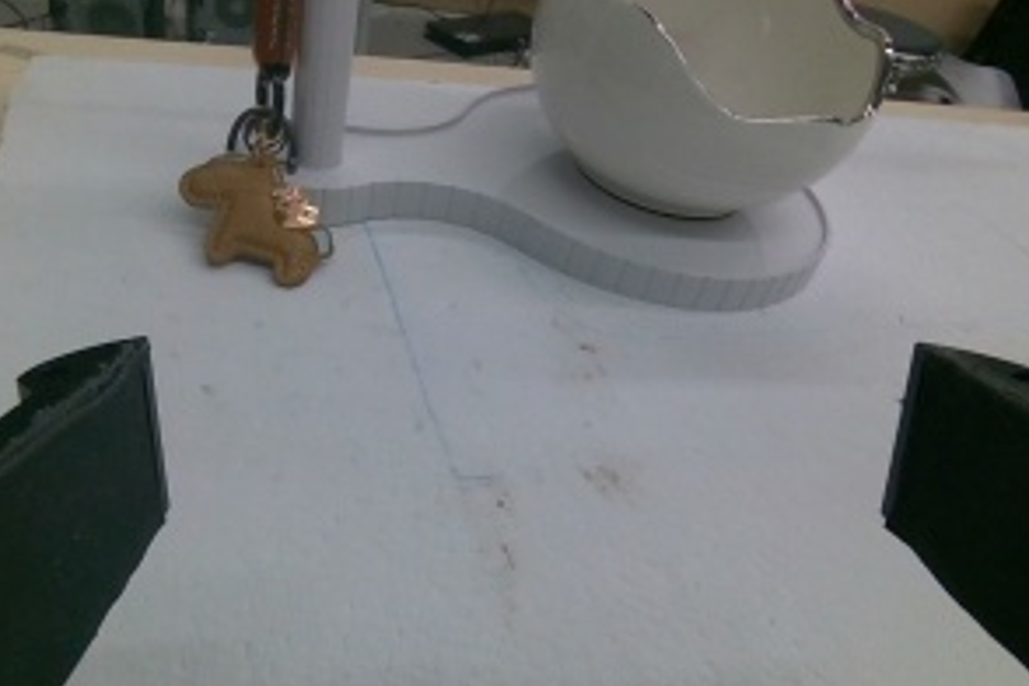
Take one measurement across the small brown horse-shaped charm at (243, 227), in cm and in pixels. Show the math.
Physical size: about 3.6 cm
Edges: (209, 242), (306, 201)
Size in the image = sqrt((306 - 209)^2 + (242 - 201)^2) = 105 px
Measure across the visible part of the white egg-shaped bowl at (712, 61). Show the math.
Physical size: about 13.4 cm
Edges: (533, 63), (887, 63)
Size in the image = 887 - 533 = 354 px
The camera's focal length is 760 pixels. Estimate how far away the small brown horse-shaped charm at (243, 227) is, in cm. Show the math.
Distance from the camera = focal length * physical size / size in the image = 760 * 3.6 / 105 = 26.1 cm
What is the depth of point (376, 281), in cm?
26.1
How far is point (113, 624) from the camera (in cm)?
15.6
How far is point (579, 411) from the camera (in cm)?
23.1
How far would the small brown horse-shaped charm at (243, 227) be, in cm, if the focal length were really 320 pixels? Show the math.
Distance from the camera = focal length * physical size / size in the image = 320 * 3.6 / 105 = 11.0 cm
